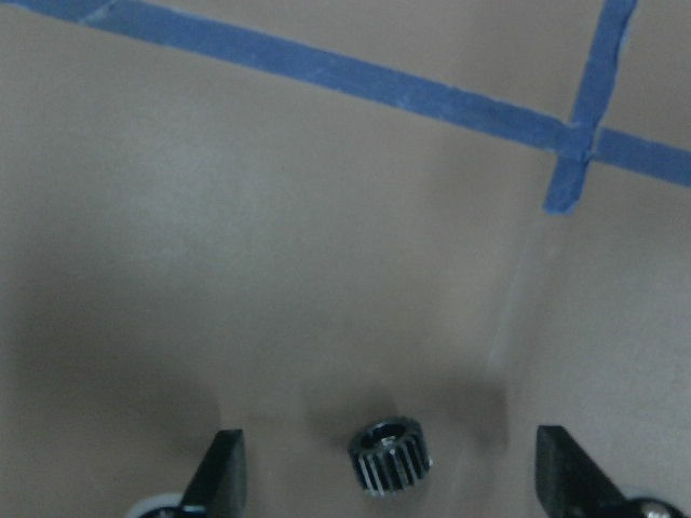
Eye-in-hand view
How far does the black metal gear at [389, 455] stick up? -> Roughly 1.6 centimeters
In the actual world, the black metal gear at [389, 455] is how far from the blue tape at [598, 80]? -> Roughly 12.2 centimeters
